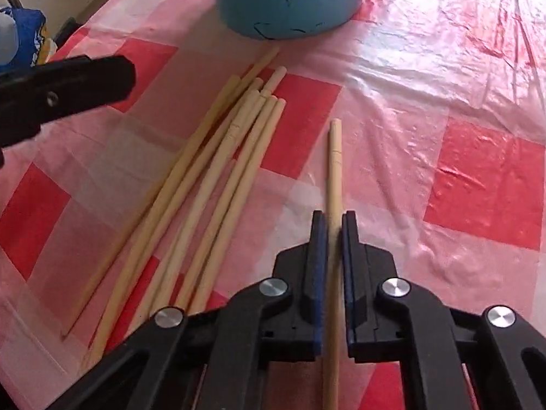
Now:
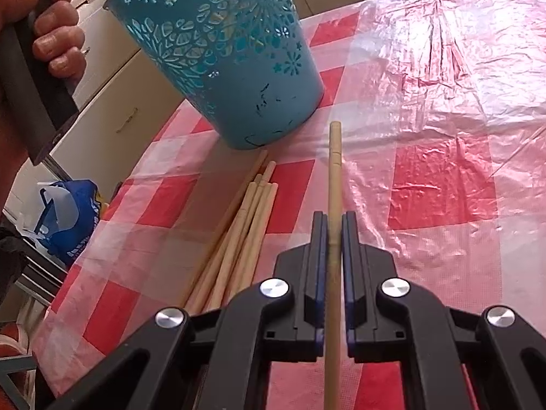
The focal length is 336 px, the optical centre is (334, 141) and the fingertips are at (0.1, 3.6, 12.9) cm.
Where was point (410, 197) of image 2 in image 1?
[455, 187]
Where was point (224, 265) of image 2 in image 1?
[201, 195]
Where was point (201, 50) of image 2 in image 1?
out of view
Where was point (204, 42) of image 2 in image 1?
out of view
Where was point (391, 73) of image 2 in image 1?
[450, 20]
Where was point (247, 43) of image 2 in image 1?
out of view
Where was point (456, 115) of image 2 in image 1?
[518, 108]
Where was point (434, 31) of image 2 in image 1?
out of view
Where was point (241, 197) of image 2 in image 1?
[230, 101]
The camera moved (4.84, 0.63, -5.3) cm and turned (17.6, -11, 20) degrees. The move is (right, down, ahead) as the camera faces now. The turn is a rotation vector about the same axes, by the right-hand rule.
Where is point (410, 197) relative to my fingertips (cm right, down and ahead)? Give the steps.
In image 1: (455, 187)
Lens distortion: small
With the camera's turn undone = (455, 187) rotated by (-17.6, 11, -20) degrees = (577, 242)
Shift in x = 577 - 410 = 167 px
Pixels from centre = 577 - 334 = 243 px
Depth = (focal length * move right - pixels from centre * move ahead) / shift = (336 * 4.84 - 243 * (-5.3)) / 167 = (1626.24 - (-1287.9)) / 167 = 2914.14 / 167 = 17.4 cm
Right of the camera: about 4.1 cm
Down from the camera: about 3.0 cm
From the fingertips = (right, down, depth) - fingertips = (4.1, 3.0, 17.4) - (0.1, 3.6, 12.9) = (4.0, -0.6, 4.5) cm
Between the fingers? no
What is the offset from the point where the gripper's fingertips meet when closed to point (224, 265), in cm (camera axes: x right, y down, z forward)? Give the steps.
In image 1: (201, 195)
Lens distortion: large, but it has little effect on this depth
With the camera's turn undone = (201, 195) rotated by (-17.6, 11, -20) degrees = (305, 338)
Shift in x = 305 - 224 = 81 px
Pixels from centre = 305 - 334 = -29 px
Depth = (focal length * move right - pixels from centre * move ahead) / shift = (336 * 4.84 - (-29) * (-5.3)) / 81 = (1626.24 - 153.7) / 81 = 1472.54 / 81 = 18.2 cm
Right of the camera: about -6.6 cm
Down from the camera: about 7.4 cm
From the fingertips = (right, down, depth) - fingertips = (-6.6, 7.4, 18.2) - (0.1, 3.6, 12.9) = (-6.7, 3.8, 5.3) cm
Between the fingers? no
